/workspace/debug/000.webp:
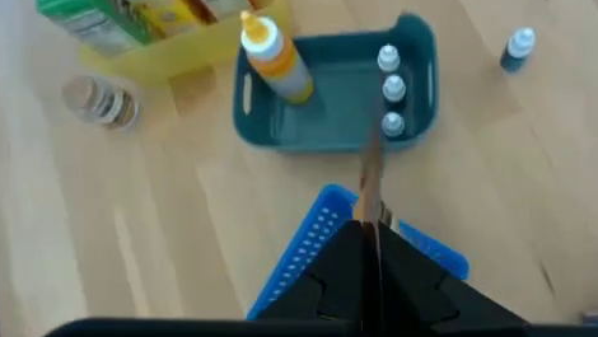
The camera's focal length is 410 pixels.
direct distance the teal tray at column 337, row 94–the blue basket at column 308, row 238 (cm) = 13.5
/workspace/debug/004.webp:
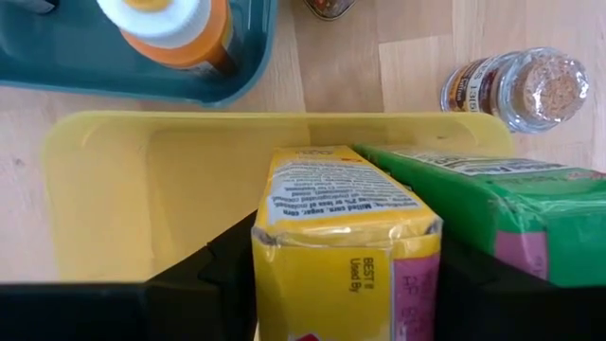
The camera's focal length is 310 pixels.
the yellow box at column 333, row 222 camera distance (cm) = 6.3
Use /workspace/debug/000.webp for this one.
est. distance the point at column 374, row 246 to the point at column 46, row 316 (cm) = 41.9
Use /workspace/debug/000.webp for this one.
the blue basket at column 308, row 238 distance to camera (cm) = 30.8
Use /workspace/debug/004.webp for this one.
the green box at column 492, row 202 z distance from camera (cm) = 7.3
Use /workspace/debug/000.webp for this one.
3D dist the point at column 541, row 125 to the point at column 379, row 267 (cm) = 30.5
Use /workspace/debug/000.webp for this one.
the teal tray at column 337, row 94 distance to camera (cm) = 36.7
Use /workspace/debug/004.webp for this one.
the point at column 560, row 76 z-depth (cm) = 13.4
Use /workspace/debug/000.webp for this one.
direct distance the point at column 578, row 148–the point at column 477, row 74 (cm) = 9.9
